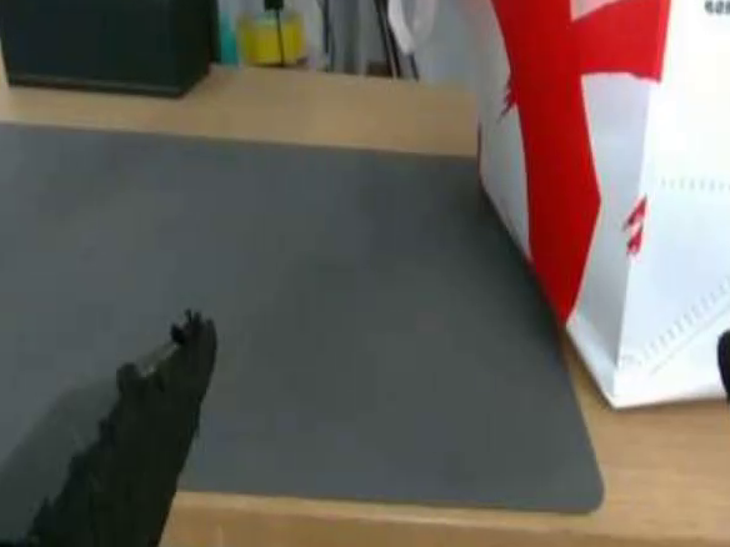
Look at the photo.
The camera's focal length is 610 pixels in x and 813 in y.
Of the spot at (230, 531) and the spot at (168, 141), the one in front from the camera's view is the spot at (230, 531).
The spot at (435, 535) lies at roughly 0.27 metres from the camera.
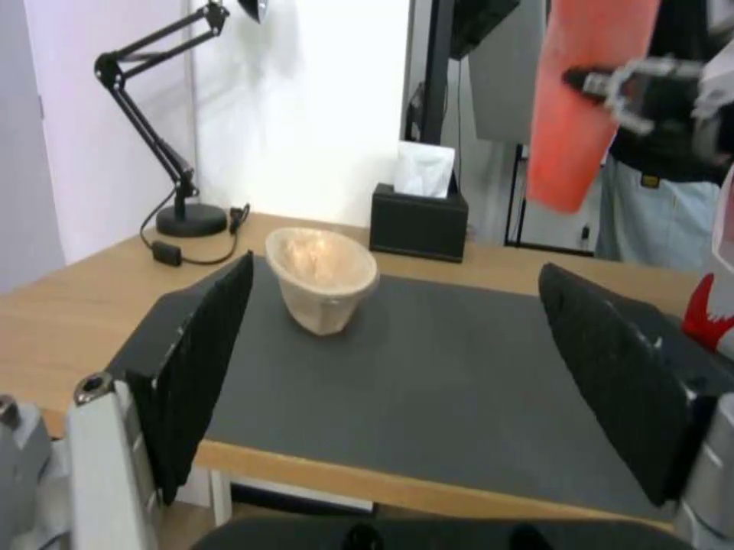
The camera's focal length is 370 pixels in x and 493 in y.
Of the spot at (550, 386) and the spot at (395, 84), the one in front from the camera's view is the spot at (550, 386).
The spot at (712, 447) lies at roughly 0.07 metres from the camera.
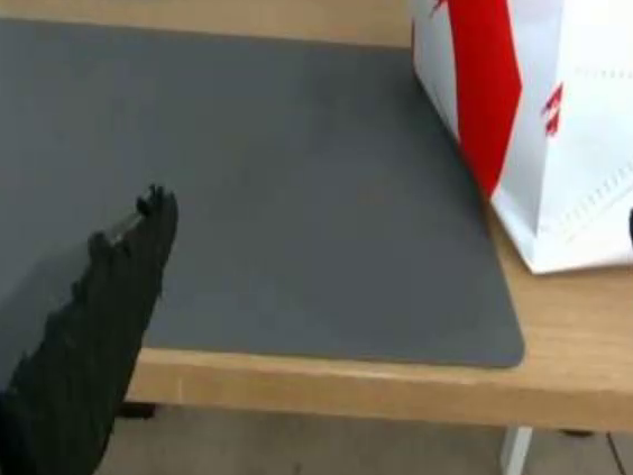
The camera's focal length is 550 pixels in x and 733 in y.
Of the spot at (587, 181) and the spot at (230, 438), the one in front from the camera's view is the spot at (587, 181).
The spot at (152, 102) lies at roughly 0.49 metres from the camera.
